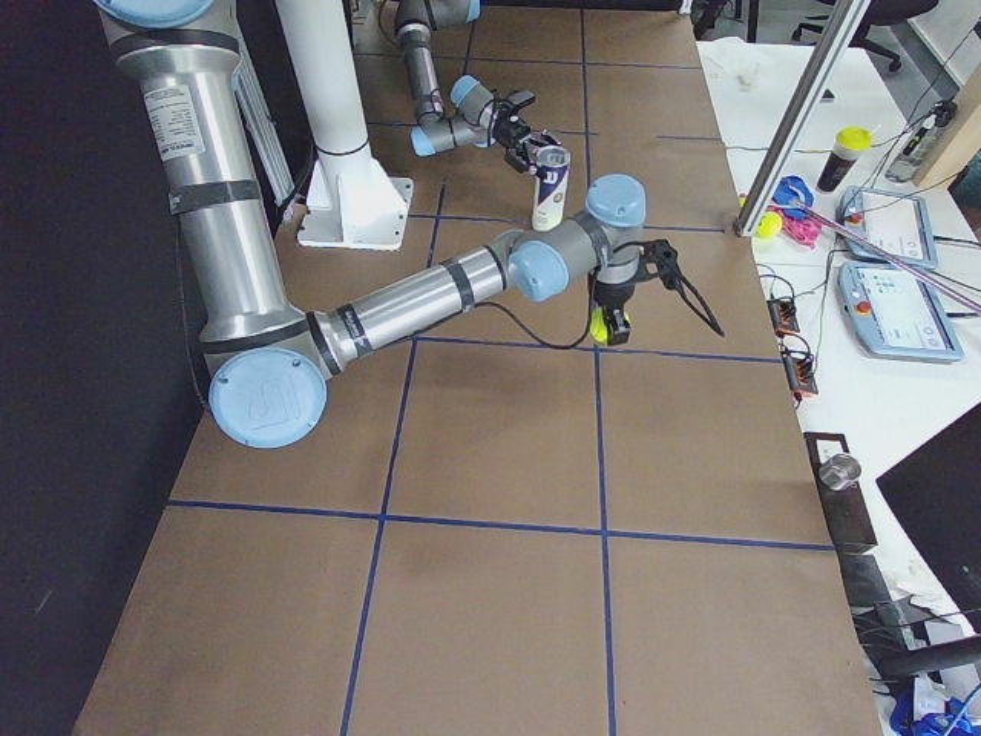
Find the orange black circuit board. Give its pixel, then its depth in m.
(782, 310), 1.379 m
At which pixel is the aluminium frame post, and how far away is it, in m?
(839, 25), 1.021 m
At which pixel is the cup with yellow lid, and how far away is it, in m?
(849, 141), 1.561 m
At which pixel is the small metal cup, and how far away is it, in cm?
(840, 471), 108.5 cm
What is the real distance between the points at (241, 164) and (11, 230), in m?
0.404
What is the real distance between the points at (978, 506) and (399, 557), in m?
0.883
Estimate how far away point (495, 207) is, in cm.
150.8
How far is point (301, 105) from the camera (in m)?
1.209
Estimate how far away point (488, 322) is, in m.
1.283
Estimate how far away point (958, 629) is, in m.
0.976
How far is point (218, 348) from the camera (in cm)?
59.8
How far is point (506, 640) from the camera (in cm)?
90.8
